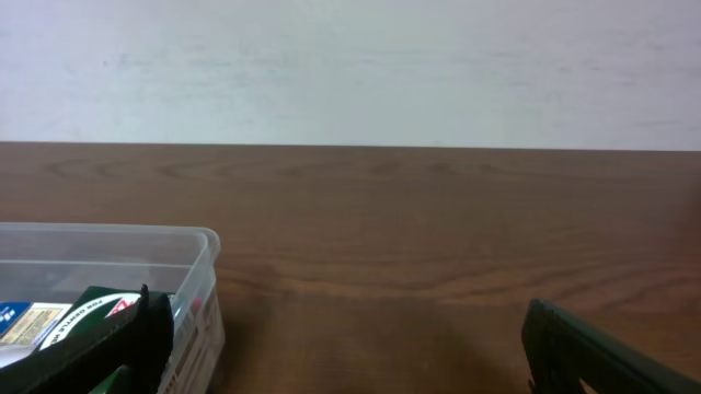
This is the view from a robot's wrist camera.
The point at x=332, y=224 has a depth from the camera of 42 cm.
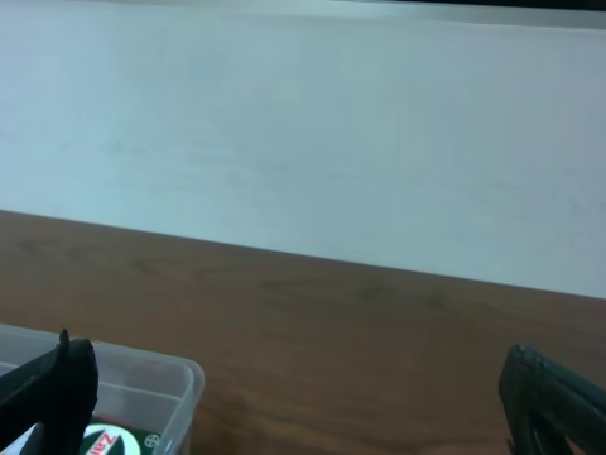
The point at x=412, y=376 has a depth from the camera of 43 cm.
